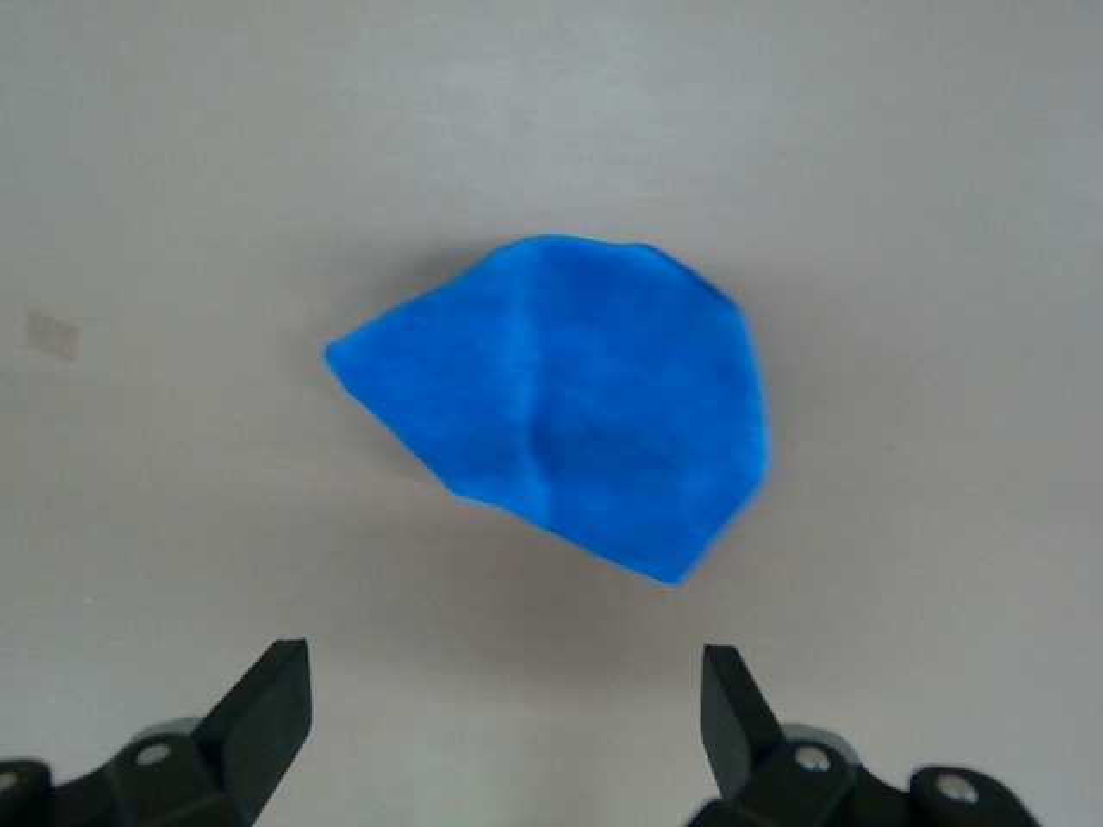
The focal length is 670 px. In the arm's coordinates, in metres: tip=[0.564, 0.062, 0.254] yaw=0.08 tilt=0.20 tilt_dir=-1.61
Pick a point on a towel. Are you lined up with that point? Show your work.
Towel: pixel (569, 407)
Going straight down, the gripper lands at: (542, 387)
Gap right in the image ≈ 0.016 m
Gap up in the image ≈ -0.014 m
Image right, in the arm's axes = (cos(yaw), sin(yaw)) = (cos(0.08), sin(0.08)) = (0.997, 0.080)
Image up, in the arm's axes = (-sin(yaw), cos(yaw)) = (-0.080, 0.997)
Move = gap right × image right + gap up × image up = 0.016 × (0.997, 0.080) + (-0.014) × (-0.080, 0.997) = (0.017, -0.013) m
New position = tip + move = (0.564, 0.062) + (0.017, -0.013) = (0.581, 0.049) m
Distance to move = √(0.017² + (-0.013)²) = 0.021 m
Lined up (within 0.02 m)? 0.021 ≥ 0.02, so no
